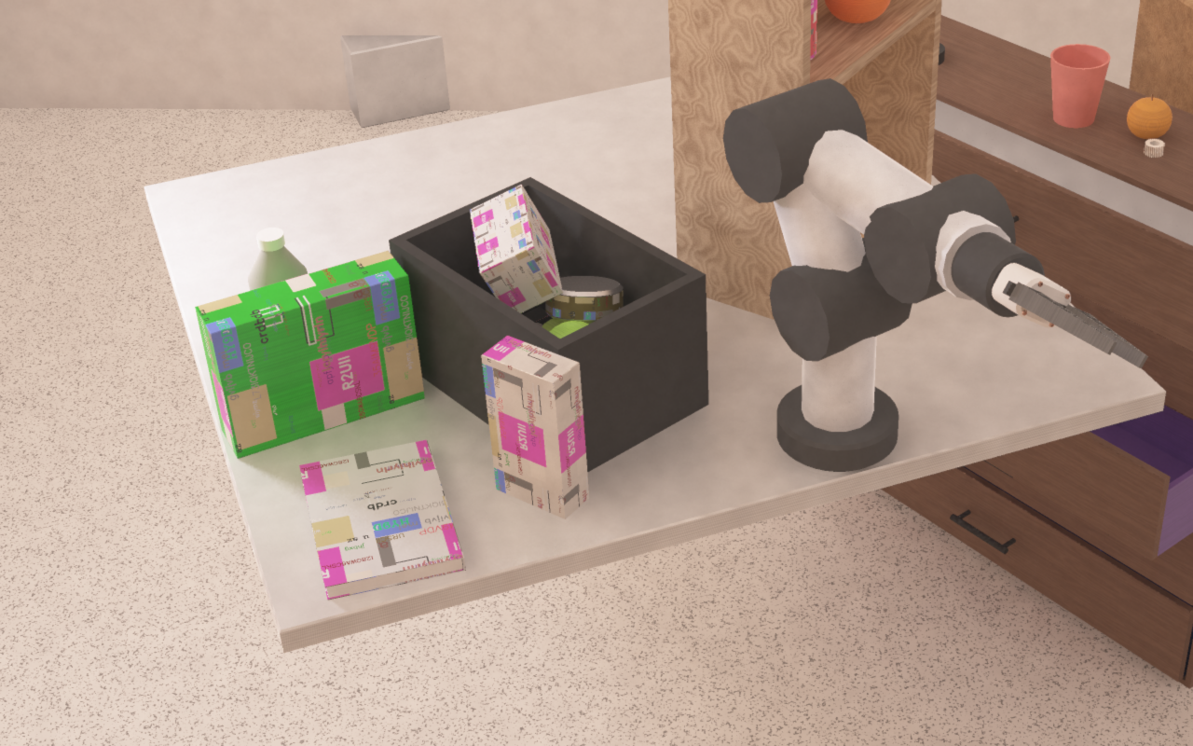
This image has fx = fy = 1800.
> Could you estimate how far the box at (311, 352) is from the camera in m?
1.94
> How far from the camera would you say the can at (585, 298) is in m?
1.94
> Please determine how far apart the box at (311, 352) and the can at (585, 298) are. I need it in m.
0.30
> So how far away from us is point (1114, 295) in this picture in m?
2.43
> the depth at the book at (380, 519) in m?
1.84
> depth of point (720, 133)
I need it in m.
2.03
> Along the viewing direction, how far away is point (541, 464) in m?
1.83
